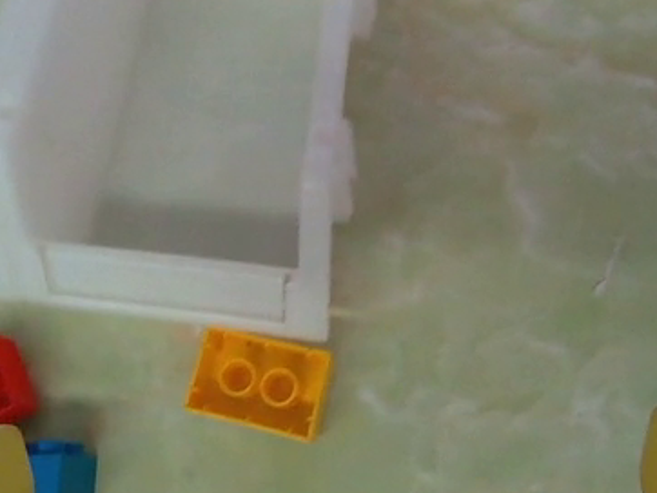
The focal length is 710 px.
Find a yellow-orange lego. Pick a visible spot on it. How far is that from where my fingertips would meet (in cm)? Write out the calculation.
Where the fingertips would meet: at (334, 449), depth: about 9.3 cm
Yellow-orange lego: at (256, 381), depth: about 25.9 cm
Ahead = object depth - fingertip depth = 25.9 - 9.3 = 16.6 cm
Right of the fingertips: about -2.5 cm
Down from the fingertips: about 4.0 cm
Total distance = sqrt(ahead^2 + right^2 + down^2) = sqrt(16.6^2 + (-2.5)^2 + 4.0^2) = 17.3 cm
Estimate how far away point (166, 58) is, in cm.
33.6
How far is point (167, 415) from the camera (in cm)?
27.6
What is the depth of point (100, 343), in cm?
29.0
